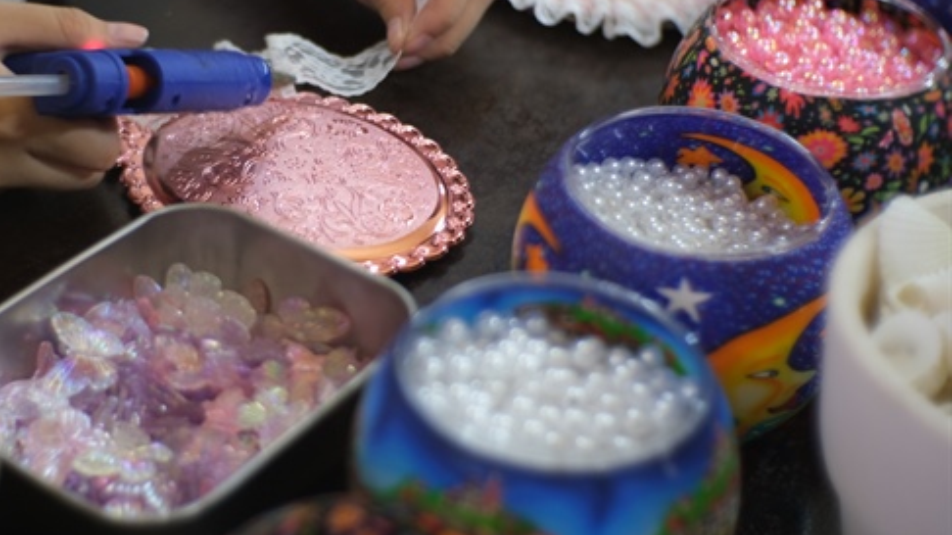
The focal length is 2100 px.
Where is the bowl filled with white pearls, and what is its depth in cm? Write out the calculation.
Position in the image: (700, 240)
Edges: (567, 142), (817, 334)
Span in pixels = sqrt((817 - 567)^2 + (334 - 142)^2) = 315 px
Physical span: about 8.5 cm
Distance from the camera = focal length * physical span / span in pixels = 2100 * 8.5 / 315 = 56.7 cm
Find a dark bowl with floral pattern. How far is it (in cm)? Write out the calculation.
Position in the image: (839, 100)
Edges: (698, 22), (949, 136)
Span in pixels = sqrt((949 - 698)^2 + (136 - 22)^2) = 276 px
Physical span: about 8.3 cm
Distance from the camera = focal length * physical span / span in pixels = 2100 * 8.3 / 276 = 63.2 cm
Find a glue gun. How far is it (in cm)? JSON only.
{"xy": [106, 81], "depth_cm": 61.2}
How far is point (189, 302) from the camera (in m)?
0.582
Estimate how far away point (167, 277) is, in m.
0.589
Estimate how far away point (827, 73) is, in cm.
64.2
